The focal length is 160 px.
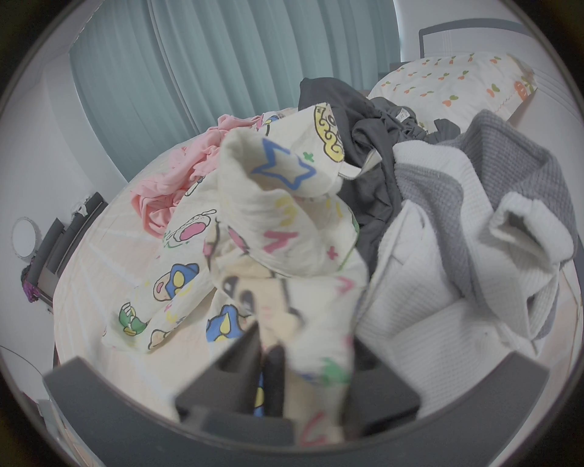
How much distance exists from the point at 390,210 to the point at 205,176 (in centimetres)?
17.3

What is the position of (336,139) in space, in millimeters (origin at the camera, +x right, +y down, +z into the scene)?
(30, -62, 92)

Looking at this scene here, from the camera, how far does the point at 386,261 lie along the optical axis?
7.5cm

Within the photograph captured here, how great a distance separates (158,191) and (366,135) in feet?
0.89

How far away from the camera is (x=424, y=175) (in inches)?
3.22

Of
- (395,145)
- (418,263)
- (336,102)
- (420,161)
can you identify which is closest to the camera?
(418,263)

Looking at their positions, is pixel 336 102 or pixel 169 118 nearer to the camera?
pixel 336 102

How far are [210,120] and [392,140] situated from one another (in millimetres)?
1478

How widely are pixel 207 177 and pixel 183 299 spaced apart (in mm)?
120

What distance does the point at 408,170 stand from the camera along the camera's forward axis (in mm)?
98

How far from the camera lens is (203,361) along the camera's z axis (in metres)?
0.09

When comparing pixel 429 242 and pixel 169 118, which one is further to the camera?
pixel 169 118

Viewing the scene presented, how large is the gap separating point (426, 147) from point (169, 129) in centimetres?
183.9

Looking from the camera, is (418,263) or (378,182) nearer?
(418,263)

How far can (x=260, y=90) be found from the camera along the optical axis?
0.89 meters

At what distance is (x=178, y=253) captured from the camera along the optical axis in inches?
4.96

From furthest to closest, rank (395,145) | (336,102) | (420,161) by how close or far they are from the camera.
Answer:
(336,102) > (395,145) > (420,161)

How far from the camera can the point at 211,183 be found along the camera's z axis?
0.495ft

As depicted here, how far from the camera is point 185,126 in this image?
107.0 cm

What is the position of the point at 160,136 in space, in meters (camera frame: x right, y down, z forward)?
(-1.317, -0.969, 1.128)

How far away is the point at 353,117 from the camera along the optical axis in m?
0.16

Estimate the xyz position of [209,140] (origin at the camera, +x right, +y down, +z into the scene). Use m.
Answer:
(-0.104, -0.118, 0.167)
